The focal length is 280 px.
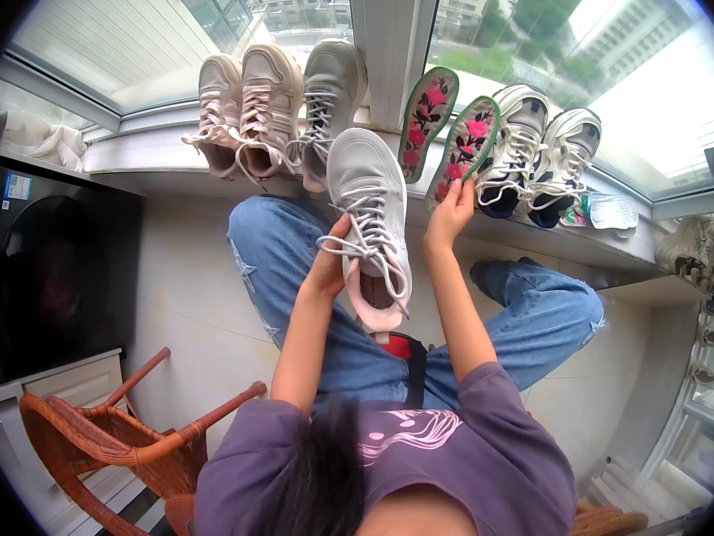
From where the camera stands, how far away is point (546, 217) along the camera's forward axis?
0.370 m

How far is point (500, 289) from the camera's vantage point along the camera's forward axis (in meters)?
0.545

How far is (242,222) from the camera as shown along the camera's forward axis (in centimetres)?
36.4

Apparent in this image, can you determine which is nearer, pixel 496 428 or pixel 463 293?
pixel 496 428

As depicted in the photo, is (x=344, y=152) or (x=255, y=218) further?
(x=255, y=218)

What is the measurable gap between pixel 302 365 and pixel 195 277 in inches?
30.36

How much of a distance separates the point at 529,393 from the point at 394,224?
92.2cm

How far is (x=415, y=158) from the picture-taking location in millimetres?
437

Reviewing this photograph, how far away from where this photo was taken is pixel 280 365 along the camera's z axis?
14.01 inches

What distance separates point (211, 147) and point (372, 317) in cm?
40.4

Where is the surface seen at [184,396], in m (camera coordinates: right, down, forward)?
(-0.703, 0.520, 0.860)

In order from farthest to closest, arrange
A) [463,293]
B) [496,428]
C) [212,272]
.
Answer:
[212,272]
[463,293]
[496,428]

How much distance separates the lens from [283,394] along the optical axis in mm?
345

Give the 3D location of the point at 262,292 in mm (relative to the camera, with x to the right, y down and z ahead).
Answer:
(-137, 36, 384)

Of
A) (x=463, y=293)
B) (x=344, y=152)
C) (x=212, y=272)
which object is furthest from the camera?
(x=212, y=272)

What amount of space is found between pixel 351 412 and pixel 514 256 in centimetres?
67.9

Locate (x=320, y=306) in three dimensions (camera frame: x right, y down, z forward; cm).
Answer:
(-4.8, 5.2, 36.1)

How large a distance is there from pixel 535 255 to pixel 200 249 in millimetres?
1181

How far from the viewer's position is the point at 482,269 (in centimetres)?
65.1

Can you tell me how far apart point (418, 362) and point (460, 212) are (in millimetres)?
265

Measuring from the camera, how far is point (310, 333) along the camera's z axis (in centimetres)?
35.9

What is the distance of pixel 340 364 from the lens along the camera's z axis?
18.32 inches

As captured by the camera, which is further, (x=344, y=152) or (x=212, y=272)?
(x=212, y=272)
